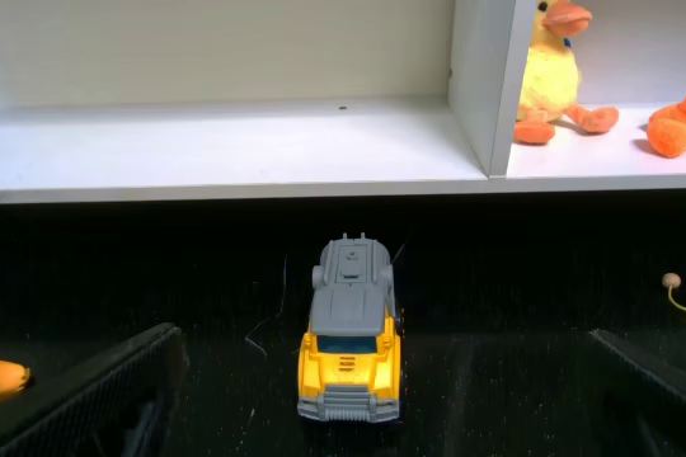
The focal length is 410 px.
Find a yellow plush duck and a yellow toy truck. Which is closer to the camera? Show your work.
Yellow plush duck: at (551, 78), depth ~ 33.4 cm
Yellow toy truck: at (348, 370), depth ~ 21.7 cm
Compare the depths: 21.7 < 33.4
Closer: yellow toy truck
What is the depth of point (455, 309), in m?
0.316
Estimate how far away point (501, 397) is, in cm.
25.2
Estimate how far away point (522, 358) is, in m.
0.276
